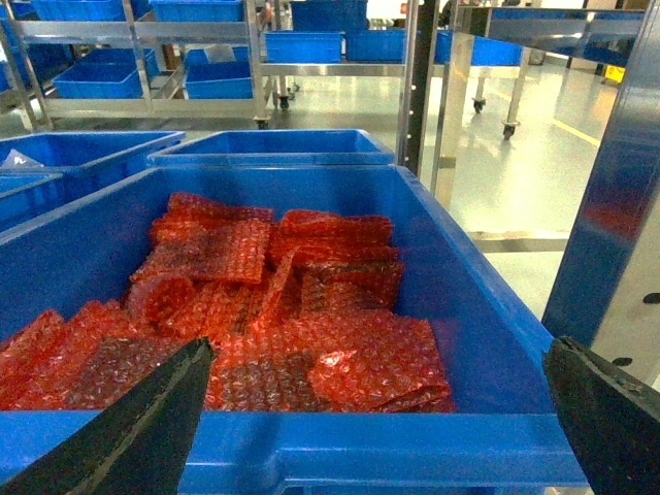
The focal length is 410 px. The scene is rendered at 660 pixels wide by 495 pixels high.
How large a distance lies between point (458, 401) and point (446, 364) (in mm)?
34

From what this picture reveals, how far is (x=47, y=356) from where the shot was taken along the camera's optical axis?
0.257m

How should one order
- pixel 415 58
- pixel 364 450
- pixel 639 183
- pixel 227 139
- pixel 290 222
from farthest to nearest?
pixel 227 139 > pixel 415 58 > pixel 290 222 > pixel 639 183 > pixel 364 450

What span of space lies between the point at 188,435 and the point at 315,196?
1.625 feet

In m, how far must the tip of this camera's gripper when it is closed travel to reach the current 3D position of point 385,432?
0.048

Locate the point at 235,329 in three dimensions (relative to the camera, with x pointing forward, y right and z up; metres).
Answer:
(0.346, -0.084, -0.062)

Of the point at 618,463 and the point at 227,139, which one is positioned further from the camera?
the point at 227,139

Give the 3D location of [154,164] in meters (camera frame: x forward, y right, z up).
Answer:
(0.563, -0.248, 0.124)

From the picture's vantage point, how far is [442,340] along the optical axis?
29.8 cm

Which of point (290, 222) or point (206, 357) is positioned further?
point (290, 222)

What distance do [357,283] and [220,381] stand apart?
0.225 metres

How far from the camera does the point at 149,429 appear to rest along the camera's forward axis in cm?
7.2

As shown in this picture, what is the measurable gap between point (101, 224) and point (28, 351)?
0.172 m

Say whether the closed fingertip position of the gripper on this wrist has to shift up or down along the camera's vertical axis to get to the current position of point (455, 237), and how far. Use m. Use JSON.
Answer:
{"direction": "up", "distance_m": 0.036}

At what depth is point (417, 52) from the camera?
2.435ft

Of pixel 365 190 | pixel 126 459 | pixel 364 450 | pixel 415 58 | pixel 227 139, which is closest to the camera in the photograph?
pixel 126 459

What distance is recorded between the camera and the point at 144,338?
0.970 feet

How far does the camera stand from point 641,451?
7.4 cm

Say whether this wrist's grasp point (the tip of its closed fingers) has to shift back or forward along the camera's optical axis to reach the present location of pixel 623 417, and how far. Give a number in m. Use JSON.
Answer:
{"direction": "back", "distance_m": 0.024}

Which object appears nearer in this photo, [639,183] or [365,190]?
[639,183]

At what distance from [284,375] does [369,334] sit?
0.066m

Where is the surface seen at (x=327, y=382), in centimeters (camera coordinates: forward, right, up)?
(25.9, -0.6, -7.9)

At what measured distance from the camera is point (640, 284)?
22.0cm

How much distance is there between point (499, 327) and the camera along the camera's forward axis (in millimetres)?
204

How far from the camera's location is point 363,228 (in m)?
0.487

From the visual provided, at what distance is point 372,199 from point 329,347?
0.325 meters

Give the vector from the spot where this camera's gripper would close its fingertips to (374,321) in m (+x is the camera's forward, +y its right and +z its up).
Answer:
(0.209, 0.019, -0.026)
